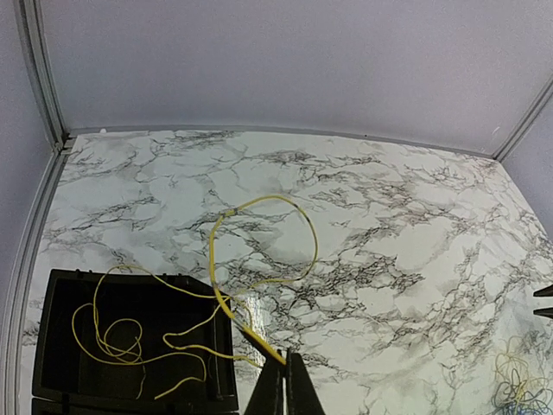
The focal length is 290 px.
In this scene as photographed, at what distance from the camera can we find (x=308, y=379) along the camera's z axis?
0.074 metres

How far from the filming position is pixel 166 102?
1.535 feet

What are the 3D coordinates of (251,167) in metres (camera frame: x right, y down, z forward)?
(-0.049, -0.074, 0.464)

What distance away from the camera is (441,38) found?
443 millimetres

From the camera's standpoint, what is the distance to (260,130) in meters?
0.528

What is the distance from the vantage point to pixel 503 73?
1.696ft

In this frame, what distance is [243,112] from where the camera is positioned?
20.62 inches

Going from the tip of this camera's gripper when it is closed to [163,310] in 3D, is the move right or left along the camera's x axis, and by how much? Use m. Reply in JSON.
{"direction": "left", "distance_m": 0.128}

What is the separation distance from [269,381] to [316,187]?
41.1 centimetres

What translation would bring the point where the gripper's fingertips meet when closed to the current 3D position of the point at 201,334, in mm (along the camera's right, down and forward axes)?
(-87, 77, 196)

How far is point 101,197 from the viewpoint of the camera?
1.199ft

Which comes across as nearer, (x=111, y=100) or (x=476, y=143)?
(x=111, y=100)

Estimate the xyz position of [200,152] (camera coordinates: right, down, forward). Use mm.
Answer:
(-133, -99, 461)

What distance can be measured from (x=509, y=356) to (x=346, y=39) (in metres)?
0.602

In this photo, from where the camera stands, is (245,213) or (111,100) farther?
(111,100)

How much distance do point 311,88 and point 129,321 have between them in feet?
1.558

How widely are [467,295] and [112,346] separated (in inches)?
19.80

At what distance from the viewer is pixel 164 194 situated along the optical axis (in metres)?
0.394

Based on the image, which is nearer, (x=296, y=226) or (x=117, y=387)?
(x=117, y=387)

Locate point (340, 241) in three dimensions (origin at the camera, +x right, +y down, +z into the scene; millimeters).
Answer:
(84, 40, 411)

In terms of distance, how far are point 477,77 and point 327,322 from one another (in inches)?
24.82

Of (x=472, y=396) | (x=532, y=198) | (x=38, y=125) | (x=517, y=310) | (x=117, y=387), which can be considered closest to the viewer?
(x=117, y=387)

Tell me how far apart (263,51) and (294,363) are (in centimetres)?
47.1

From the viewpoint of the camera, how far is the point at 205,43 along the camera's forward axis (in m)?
0.401

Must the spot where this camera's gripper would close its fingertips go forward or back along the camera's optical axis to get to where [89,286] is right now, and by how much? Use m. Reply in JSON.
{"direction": "forward", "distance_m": 0.133}

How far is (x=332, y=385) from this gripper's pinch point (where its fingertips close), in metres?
0.242

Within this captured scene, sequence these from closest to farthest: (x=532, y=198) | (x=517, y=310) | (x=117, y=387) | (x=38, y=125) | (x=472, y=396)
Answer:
1. (x=117, y=387)
2. (x=472, y=396)
3. (x=38, y=125)
4. (x=517, y=310)
5. (x=532, y=198)
